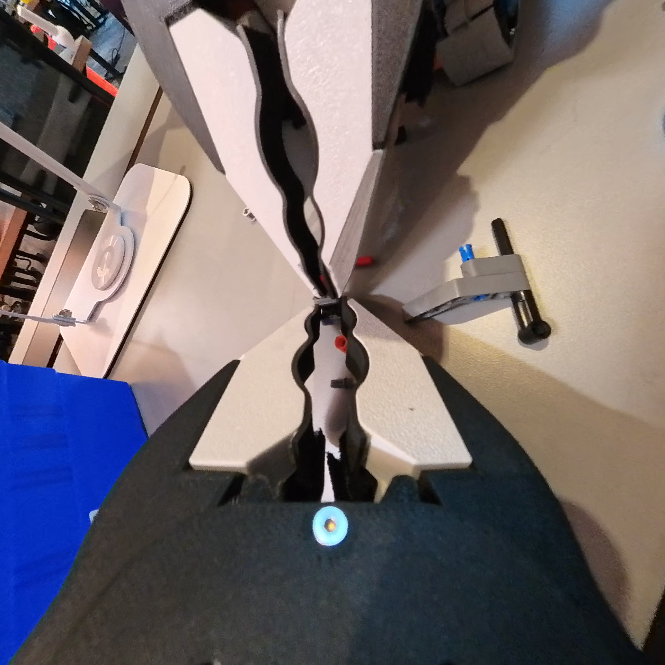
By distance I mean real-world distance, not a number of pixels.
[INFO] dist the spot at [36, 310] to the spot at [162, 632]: 22.6 inches
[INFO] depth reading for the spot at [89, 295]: 12.4 inches
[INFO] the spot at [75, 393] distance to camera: 8.0 inches
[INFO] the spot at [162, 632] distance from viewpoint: 1.5 inches
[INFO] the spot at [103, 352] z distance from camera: 10.9 inches
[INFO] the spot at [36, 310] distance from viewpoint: 16.5 inches
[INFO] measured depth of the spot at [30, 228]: 69.6 inches
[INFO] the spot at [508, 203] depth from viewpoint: 4.8 inches
